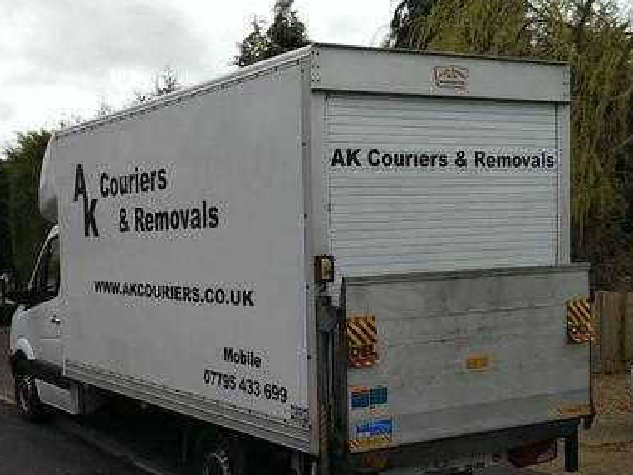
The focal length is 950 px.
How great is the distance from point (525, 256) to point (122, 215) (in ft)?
9.87

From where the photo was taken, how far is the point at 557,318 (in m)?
6.09

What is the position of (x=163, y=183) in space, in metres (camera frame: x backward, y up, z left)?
(-6.66, 0.38, 1.08)

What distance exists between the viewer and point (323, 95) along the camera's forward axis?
5.41 metres

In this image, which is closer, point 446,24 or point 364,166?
point 364,166

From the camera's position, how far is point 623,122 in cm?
1440

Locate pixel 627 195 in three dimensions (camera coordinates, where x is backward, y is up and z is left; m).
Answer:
(-15.02, 0.63, -4.68)

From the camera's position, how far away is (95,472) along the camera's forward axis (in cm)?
761

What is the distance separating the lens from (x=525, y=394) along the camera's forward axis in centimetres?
599

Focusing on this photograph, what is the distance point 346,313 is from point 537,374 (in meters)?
1.54

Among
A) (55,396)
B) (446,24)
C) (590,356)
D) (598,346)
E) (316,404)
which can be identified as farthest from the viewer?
(446,24)

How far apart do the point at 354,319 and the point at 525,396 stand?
56.7 inches

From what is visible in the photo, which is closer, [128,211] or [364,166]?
[364,166]

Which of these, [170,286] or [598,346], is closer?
[170,286]

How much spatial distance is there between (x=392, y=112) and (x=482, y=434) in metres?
2.01

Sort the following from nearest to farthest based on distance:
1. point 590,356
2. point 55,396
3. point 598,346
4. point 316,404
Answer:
point 316,404
point 590,356
point 55,396
point 598,346

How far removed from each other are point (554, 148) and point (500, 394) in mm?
1752

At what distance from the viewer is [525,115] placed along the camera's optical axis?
6.41 m

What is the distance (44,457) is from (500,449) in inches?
165

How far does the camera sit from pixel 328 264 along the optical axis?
5321 millimetres

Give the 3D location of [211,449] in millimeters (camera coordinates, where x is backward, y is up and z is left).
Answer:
(-6419, -1459, 719)

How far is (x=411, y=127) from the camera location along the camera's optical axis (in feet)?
19.2

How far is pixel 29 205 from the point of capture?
1794cm
